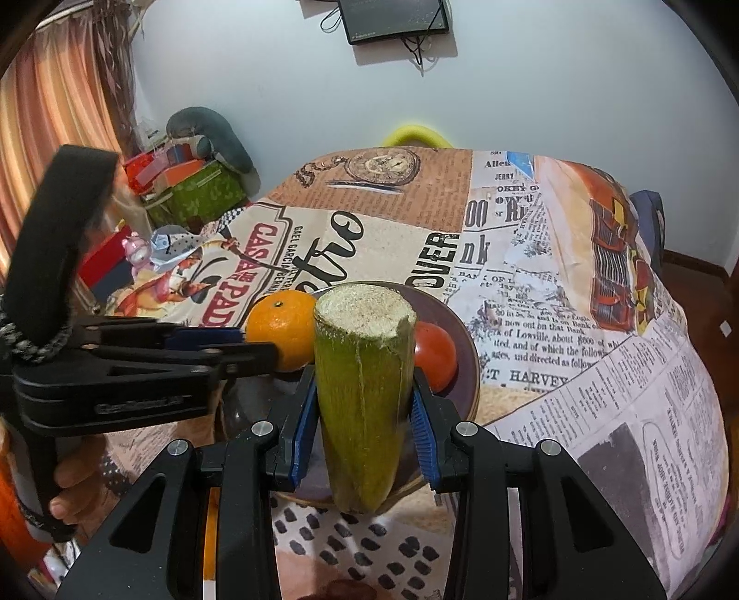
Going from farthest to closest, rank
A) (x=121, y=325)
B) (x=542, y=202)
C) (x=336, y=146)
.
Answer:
(x=336, y=146) > (x=542, y=202) > (x=121, y=325)

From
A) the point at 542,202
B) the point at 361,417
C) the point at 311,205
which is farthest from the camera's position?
the point at 311,205

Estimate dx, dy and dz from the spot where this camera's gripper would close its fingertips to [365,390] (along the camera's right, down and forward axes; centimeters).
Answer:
(0.0, -1.1, -4.4)

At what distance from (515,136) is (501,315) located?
43.00 inches

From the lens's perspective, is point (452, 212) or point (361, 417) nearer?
point (361, 417)

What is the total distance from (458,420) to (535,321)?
0.174 metres

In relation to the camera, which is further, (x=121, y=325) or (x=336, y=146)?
(x=336, y=146)

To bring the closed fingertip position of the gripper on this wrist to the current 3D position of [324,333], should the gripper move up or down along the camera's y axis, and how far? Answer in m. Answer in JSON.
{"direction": "up", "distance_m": 0.028}

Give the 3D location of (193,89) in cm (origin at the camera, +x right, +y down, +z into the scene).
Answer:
(-95.9, -123.3, 105.9)

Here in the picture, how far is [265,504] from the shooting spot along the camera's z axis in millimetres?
54

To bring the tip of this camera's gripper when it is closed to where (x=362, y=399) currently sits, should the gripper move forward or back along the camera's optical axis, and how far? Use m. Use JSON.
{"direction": "back", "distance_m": 0.043}

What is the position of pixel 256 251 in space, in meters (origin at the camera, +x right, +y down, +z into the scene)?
(-0.151, -0.077, 0.386)

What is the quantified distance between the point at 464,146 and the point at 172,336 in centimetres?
123.5

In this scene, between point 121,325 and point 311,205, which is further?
point 311,205

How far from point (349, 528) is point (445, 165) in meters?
0.499

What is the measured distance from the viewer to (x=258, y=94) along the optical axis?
105.7cm

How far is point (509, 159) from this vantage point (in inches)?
15.11

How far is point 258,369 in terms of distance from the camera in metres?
0.147

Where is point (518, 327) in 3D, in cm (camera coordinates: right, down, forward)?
(13.1, 1.8, 21.2)

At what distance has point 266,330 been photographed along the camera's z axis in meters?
0.200

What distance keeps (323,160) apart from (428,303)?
39.3 centimetres

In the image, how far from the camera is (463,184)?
402 millimetres

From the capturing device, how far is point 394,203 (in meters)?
0.405

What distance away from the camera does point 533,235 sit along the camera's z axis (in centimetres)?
29.1

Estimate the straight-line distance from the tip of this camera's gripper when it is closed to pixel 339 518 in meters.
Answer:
0.093

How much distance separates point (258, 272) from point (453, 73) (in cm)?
108.8

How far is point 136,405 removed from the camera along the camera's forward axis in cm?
6.8
